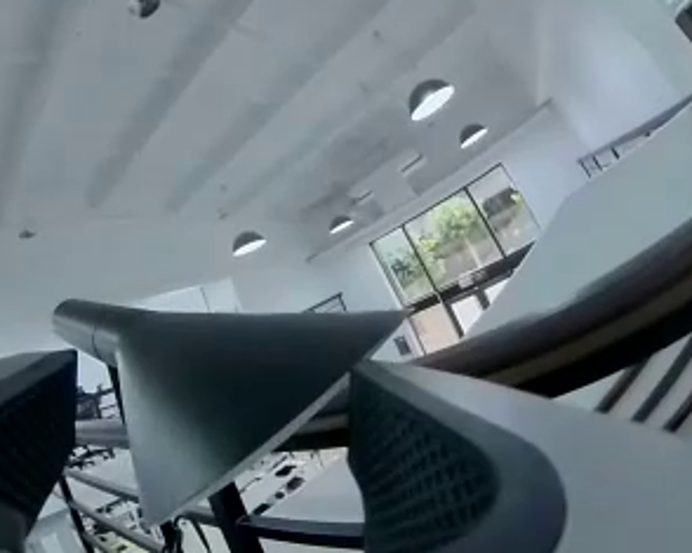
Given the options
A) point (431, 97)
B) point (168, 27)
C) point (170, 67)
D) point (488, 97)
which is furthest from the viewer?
point (488, 97)

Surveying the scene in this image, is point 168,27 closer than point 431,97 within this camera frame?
Yes

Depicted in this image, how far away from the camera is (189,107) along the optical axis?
365.5 centimetres

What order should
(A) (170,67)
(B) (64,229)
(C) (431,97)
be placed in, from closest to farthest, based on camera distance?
(A) (170,67) → (C) (431,97) → (B) (64,229)

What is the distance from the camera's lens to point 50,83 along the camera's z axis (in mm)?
2018

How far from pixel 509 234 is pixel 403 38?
498.0cm

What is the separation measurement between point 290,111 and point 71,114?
303.4 cm

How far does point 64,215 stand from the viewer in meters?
4.237

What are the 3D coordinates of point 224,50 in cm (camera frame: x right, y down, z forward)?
(-115.7, -239.9, 315.1)

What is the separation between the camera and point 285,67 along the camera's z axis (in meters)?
3.955

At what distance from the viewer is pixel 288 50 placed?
11.714 ft

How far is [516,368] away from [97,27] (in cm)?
345.2

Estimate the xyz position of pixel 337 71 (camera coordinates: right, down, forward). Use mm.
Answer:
(39, -2743, 4470)

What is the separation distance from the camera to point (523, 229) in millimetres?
7899

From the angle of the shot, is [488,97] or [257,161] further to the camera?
[488,97]

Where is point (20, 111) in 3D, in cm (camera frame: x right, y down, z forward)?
(-304.3, -149.3, 218.3)

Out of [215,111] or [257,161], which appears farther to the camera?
[257,161]

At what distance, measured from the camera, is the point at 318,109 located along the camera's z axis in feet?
16.843

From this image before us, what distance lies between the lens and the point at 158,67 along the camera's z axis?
2.862 m

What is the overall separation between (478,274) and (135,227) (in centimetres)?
738.6

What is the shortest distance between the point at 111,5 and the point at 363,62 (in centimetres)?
353.9

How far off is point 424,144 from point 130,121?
5.988 metres

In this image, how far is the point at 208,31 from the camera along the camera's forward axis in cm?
281.0
